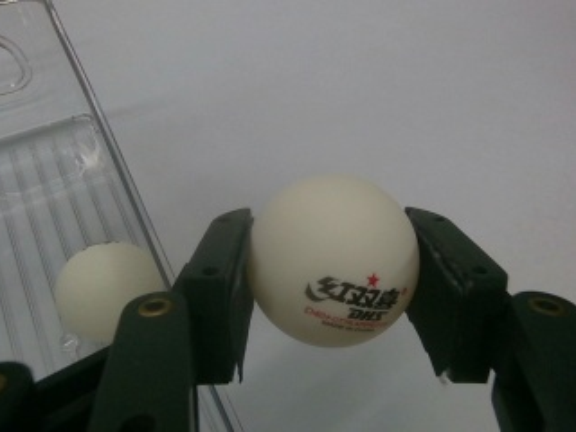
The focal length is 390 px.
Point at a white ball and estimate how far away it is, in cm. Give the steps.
Pixel: (110, 274)
Opposite edges: (65, 326), (140, 248)
Size in pixels = √((140 − 65)² + (326 − 248)²) = 108 px
Physical size ≈ 4.0 cm
Depth = focal length × physical size ÷ size in pixels = 390 × 4.0 ÷ 108 = 14.4 cm
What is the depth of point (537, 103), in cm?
27.8
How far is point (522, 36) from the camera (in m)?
0.312
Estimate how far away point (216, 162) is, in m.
0.223
